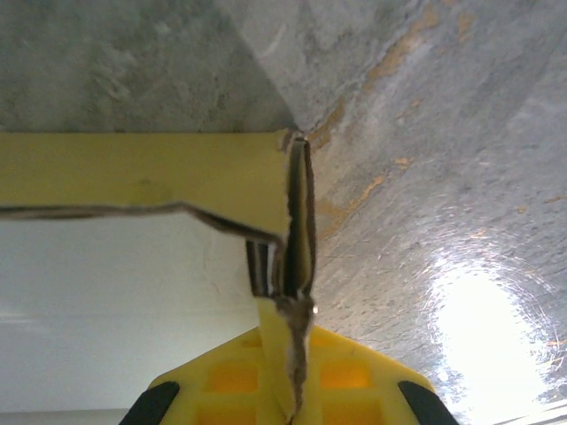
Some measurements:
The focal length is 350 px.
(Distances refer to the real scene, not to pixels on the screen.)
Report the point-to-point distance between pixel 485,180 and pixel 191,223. I'd say 56 millimetres.
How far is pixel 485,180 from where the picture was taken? Close to 63 millimetres.
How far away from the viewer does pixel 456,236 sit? Its depth is about 76 millimetres.
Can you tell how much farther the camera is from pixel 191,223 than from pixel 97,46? by 25 millimetres
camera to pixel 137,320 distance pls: Around 98 millimetres.
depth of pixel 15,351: It's about 111 millimetres away.
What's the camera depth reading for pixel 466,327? It's roughly 112 millimetres from the lens.
